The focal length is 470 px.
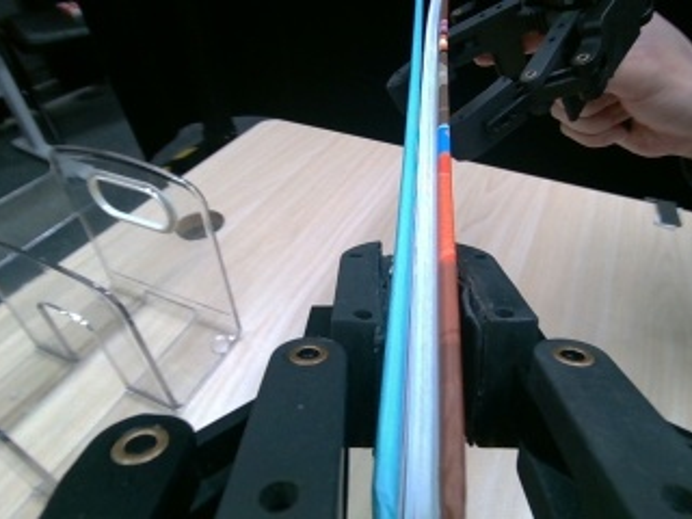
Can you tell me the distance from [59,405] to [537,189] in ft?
1.679

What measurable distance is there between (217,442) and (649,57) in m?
0.295

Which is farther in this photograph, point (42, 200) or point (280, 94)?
point (280, 94)

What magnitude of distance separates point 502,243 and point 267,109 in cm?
138.3

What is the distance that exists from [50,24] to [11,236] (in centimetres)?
199.2

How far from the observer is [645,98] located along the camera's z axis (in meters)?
0.261

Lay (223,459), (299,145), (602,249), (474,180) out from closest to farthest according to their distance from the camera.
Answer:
(223,459), (602,249), (474,180), (299,145)

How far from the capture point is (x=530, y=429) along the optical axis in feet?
0.226

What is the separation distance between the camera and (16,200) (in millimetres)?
341

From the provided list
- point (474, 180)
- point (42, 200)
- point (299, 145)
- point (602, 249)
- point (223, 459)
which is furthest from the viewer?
point (299, 145)

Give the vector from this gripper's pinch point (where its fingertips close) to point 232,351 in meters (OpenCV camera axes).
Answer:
(-0.107, 0.067, 0.271)

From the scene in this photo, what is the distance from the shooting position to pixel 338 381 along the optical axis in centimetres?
6.6

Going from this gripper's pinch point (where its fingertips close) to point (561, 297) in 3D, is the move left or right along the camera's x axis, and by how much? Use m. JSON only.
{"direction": "right", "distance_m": 0.180}

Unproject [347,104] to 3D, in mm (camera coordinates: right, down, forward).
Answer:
(5, -483, 1469)

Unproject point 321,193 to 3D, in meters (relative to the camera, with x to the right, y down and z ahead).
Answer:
(-0.028, -0.076, 0.547)

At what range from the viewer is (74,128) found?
6.922 feet

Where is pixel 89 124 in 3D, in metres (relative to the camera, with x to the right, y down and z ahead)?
(-1.131, -0.598, 2.130)

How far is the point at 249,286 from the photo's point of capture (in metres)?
0.438

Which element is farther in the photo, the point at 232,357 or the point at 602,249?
the point at 602,249

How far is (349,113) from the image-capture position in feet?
4.873

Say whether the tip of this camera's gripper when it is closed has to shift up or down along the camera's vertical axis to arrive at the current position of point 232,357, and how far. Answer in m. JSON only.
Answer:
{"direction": "down", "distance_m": 0.071}

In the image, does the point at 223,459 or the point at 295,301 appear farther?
the point at 295,301

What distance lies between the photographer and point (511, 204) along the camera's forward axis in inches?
20.56

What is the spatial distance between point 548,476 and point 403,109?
0.255 meters

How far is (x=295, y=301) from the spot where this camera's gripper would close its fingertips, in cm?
31.6

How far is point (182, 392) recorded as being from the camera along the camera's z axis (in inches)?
13.96

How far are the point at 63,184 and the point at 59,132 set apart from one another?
6.715 ft
